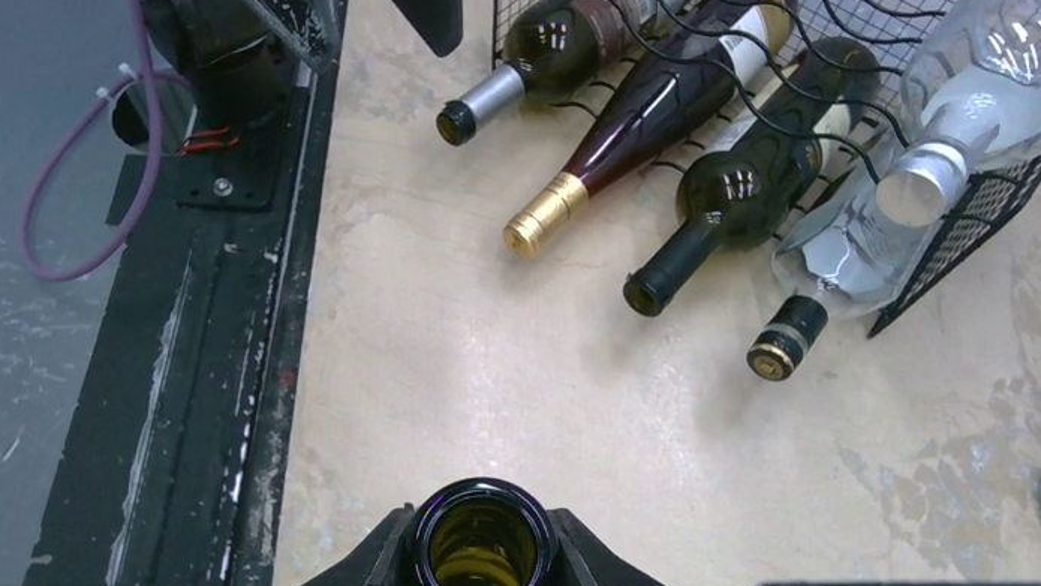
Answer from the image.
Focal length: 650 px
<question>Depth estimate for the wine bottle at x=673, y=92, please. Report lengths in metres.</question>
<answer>Roughly 0.475 metres</answer>
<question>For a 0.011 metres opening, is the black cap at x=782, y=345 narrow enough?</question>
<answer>No</answer>
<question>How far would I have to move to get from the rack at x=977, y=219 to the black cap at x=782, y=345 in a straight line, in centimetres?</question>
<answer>Roughly 12.6 centimetres</answer>
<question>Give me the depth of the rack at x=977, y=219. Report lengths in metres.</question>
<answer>Roughly 0.365 metres</answer>
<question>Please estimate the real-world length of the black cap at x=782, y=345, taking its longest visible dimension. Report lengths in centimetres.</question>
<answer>Roughly 5.9 centimetres</answer>
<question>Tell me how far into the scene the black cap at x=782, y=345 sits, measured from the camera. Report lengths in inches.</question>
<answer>Roughly 15.2 inches</answer>
